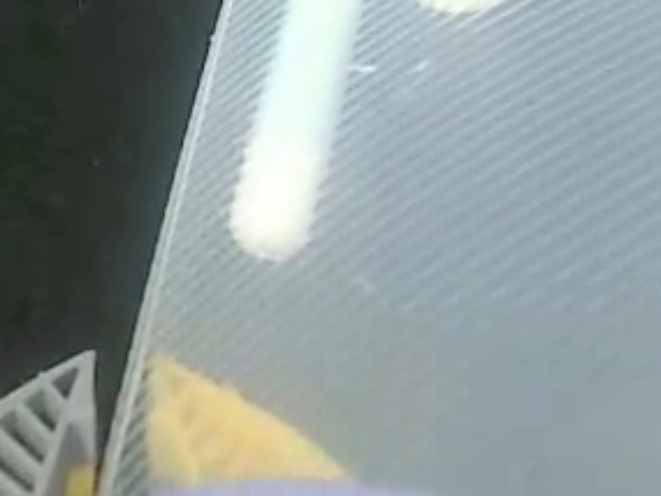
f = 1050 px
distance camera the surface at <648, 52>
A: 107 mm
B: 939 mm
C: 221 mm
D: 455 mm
C
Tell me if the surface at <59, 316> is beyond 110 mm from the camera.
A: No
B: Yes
B
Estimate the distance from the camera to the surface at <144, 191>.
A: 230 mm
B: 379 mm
A
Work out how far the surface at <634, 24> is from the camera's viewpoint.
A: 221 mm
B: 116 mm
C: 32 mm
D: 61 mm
A
